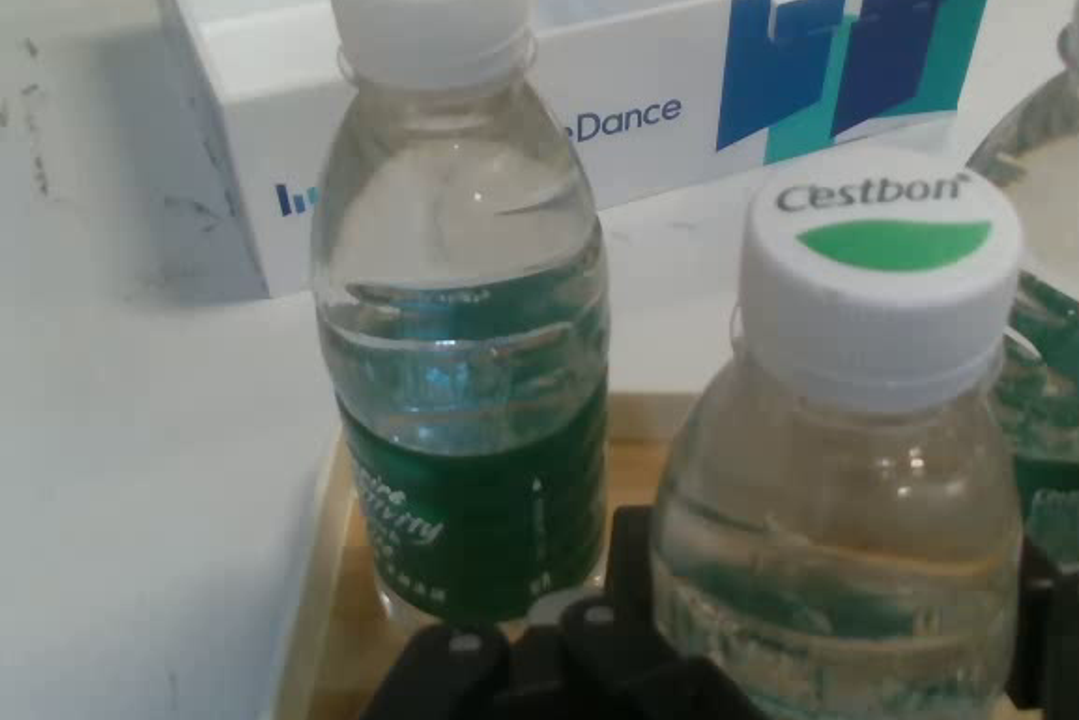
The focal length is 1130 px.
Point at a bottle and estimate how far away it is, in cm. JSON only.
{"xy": [459, 262], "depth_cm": 20.1}
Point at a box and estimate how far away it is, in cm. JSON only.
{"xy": [713, 47], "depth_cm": 41.2}
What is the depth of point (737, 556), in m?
0.153
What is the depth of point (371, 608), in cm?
31.1
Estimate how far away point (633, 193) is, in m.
0.443
